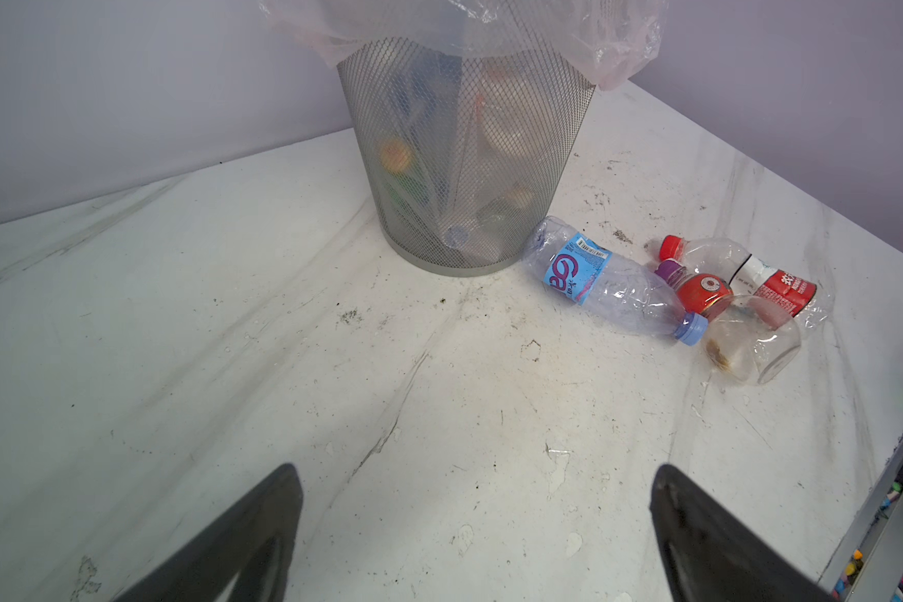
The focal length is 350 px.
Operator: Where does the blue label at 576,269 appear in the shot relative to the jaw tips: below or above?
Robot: In the shot, the blue label at 576,269 is above the jaw tips.
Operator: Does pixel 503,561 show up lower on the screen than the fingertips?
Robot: Yes.
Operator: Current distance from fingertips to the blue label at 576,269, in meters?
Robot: 0.293 meters from the fingertips.
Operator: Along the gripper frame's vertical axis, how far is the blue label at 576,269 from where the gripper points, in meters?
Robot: It's 0.057 meters down.
